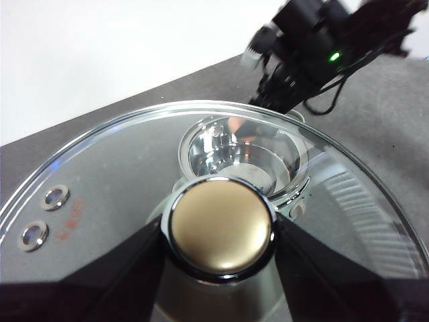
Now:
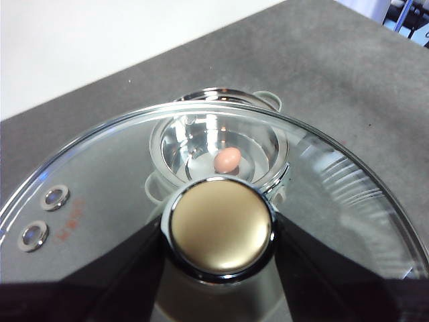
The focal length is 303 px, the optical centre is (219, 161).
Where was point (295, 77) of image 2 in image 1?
[320, 98]
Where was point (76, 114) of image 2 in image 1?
hidden
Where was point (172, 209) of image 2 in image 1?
moved
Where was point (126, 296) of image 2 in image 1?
on the gripper
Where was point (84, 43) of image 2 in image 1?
[124, 62]
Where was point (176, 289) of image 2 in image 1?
moved
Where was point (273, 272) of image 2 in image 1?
moved
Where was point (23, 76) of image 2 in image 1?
[68, 89]
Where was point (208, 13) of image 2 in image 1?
[238, 37]
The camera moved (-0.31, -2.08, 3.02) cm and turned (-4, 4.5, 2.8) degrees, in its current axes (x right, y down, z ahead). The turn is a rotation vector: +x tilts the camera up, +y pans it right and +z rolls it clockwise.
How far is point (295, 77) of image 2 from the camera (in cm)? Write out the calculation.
Same point in image 1: (320, 98)
Lens distortion: small
Corrected for the turn = (320, 98) rotated by (4, -4.5, -2.8) degrees = (292, 73)
Disparity in y = 73 - 77 = -4 px, too small to triangulate
Depth ≈ 80.4 cm
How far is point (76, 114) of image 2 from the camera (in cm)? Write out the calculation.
Same point in image 1: hidden, so can't triangulate
Depth ≈ 73.5 cm
